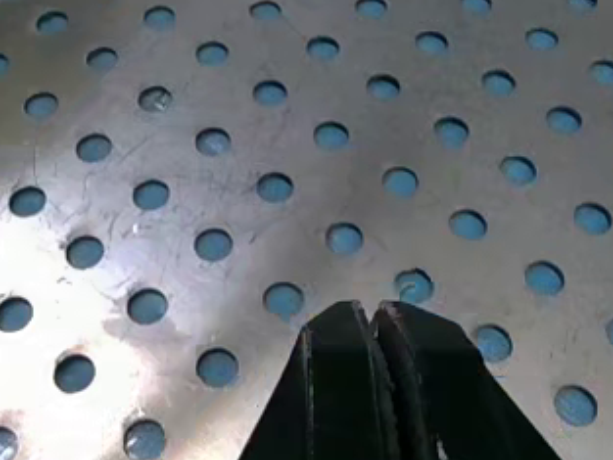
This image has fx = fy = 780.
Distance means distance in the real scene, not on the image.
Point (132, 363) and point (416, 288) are 6.1 centimetres apart.
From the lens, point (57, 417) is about 14.9 centimetres away.
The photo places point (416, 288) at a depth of 16.5 centimetres.
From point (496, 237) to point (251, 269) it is 5.5 centimetres.
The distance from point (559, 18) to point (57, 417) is 15.8 centimetres.
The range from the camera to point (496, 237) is 17.2 centimetres.
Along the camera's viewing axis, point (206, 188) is 17.6 centimetres out.
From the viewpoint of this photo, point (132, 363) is 15.5 centimetres away.
